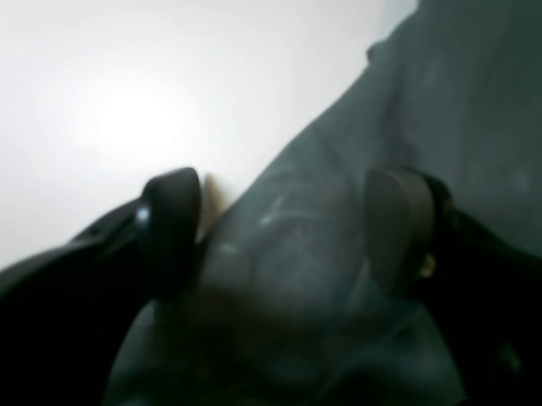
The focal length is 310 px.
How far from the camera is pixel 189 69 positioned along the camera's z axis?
0.368 feet

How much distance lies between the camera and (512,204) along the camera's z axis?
0.351ft

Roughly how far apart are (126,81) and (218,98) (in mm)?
33

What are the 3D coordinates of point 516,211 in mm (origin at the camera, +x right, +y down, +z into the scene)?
(90, 3, 107)

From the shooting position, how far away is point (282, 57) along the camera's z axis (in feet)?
0.369

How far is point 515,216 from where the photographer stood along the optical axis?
0.107 m

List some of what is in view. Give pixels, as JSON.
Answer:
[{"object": "t-shirt", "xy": [483, 113]}]

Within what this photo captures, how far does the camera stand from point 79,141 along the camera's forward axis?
0.373 ft

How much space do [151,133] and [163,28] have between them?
37 millimetres

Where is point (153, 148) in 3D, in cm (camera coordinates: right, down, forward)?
(-4.3, -2.0, 11.6)

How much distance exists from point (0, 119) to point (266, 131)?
94 millimetres

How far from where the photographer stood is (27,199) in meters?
0.115

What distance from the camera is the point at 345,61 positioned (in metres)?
0.114

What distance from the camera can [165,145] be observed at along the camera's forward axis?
0.379 feet
